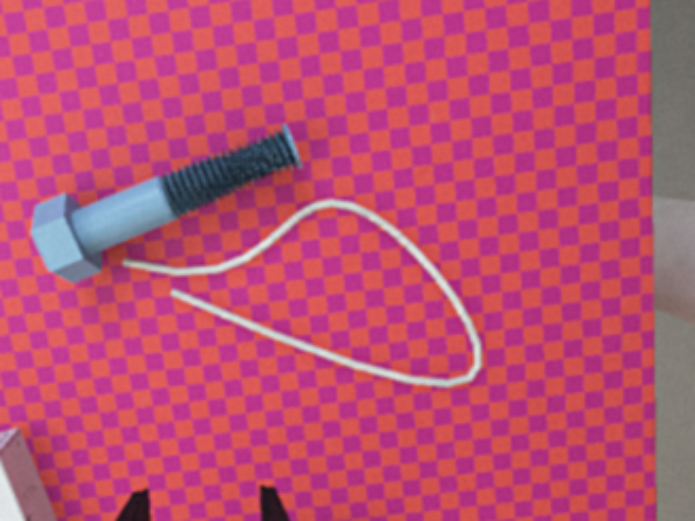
Query: Is the bolt located at <149, 204> further back in the scene than the spot at <598, 242>? (yes/no)
Result: No
Query: Identify whichever of the spot at <674, 452> and the spot at <535, 498> lies farther from the camera.
Result: spot at <674, 452>
Query: From this vantage point, how far off is the spot at <562, 157> (mm)? Number only.
Result: 291
Query: How far does the camera sit from the spot at <399, 356> (mm)? Number only.
Result: 297
Query: Distance of the spot at <412, 320> from the lens (mm)? Number only.
Result: 295
Query: How far into the scene is the spot at <174, 469>, counting from the camera (mm)? Number only.
Result: 292
